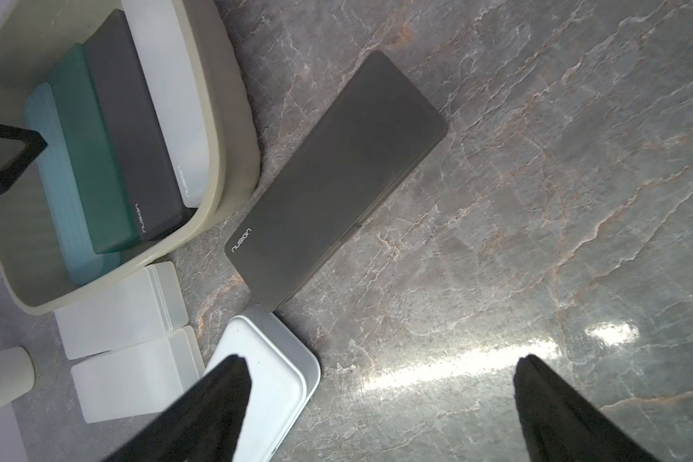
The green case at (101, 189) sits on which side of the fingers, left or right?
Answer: Left, judging by the image.
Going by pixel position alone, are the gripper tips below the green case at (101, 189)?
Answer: Yes.
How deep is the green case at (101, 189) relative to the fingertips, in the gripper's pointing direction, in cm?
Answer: About 20 centimeters along the axis.
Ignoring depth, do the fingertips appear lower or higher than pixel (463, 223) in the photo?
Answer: In the photo, the fingertips appear lower than pixel (463, 223).
